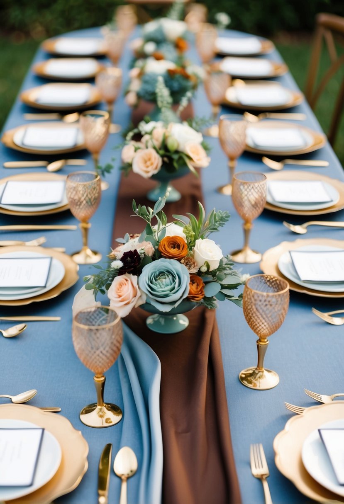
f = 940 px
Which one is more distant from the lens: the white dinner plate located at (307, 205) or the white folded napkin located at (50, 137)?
The white folded napkin
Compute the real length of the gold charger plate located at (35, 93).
About 0.34 m
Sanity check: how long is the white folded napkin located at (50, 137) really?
About 0.20 m
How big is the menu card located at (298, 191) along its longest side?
About 0.20 m
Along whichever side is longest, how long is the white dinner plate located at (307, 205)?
About 0.23 m
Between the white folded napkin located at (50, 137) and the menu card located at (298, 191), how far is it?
About 1.00 m
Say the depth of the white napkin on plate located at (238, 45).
About 4.87 m
